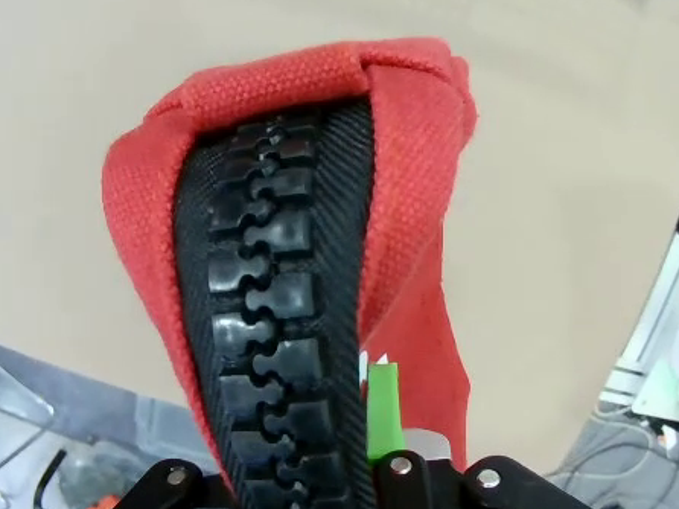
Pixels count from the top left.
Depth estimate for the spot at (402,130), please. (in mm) Depth: 73 millimeters.
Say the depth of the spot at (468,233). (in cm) Looks like 40.7 centimeters.
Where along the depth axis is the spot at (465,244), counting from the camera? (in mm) I'd say 409 millimeters.
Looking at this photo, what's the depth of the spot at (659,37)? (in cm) Depth: 36.2 centimeters.
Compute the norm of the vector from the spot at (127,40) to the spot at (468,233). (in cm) 28.7 centimeters
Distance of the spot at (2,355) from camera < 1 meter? no
